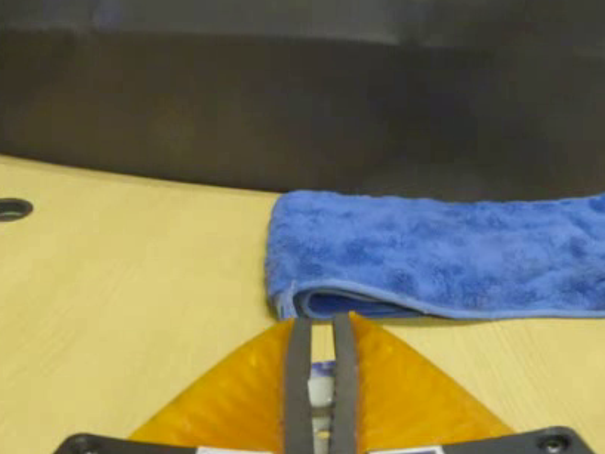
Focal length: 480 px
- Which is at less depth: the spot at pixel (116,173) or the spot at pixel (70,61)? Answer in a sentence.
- The spot at pixel (70,61) sits closer.
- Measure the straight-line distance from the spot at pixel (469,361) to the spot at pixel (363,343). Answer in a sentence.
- They're about 7.3 inches apart.
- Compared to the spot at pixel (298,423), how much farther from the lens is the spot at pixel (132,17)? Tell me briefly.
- Around 14.1 inches deeper.
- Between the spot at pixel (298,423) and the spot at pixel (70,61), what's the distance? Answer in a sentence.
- The distance is about 21.1 inches.
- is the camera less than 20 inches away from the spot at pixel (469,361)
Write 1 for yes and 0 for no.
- 1
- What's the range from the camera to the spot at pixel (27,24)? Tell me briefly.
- Approximately 17.8 inches.
